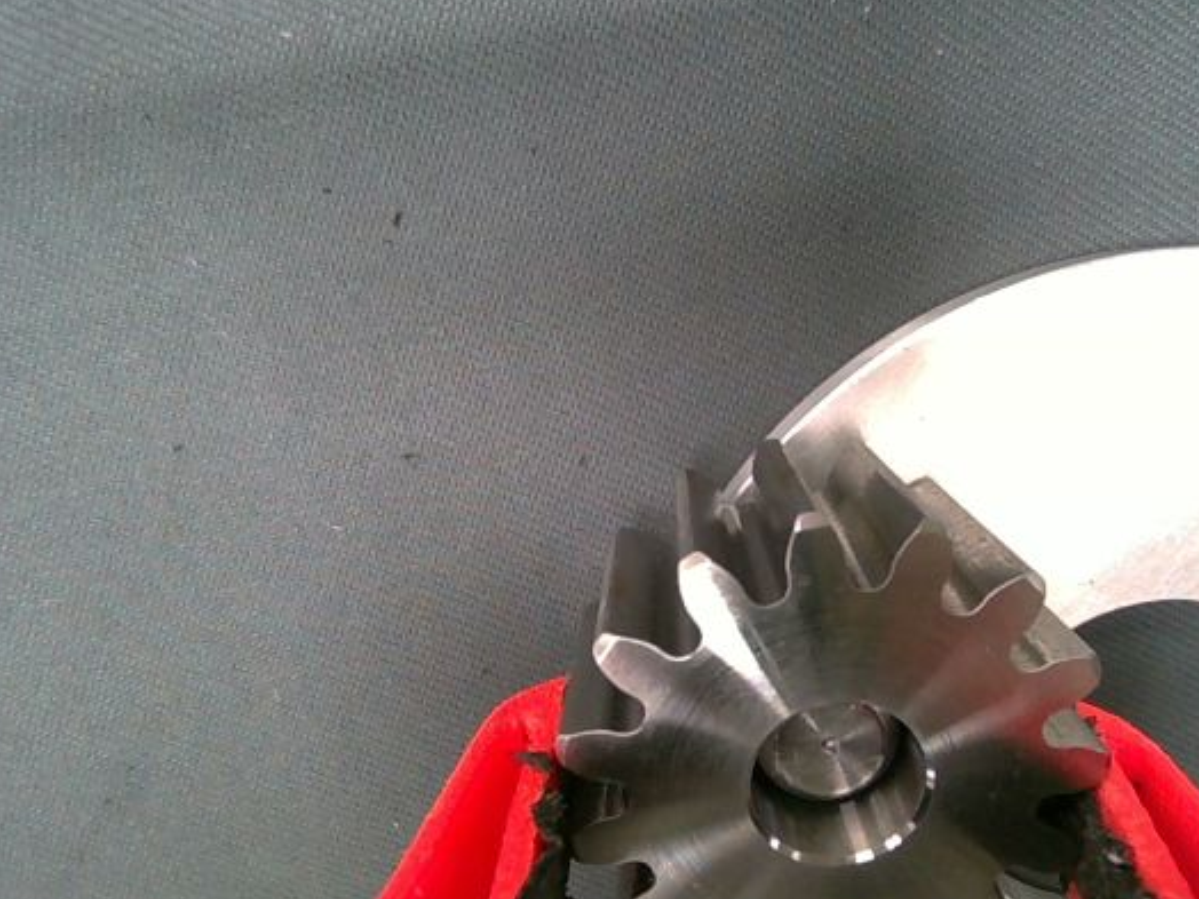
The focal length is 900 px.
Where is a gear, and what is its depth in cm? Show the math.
Position in the image: (827, 742)
Endpoints: (592, 656), (1046, 797)
Apparent size = √((1046 - 592)² + (797 - 656)²) = 475 px
Actual size ≈ 4.2 cm
Distance = focal length · actual size / apparent size = 900 · 4.2 / 475 = 8.0 cm
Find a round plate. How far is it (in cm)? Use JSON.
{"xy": [1172, 422], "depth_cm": 10.9}
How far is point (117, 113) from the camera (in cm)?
9.7
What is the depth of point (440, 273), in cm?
10.5
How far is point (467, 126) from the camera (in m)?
0.10
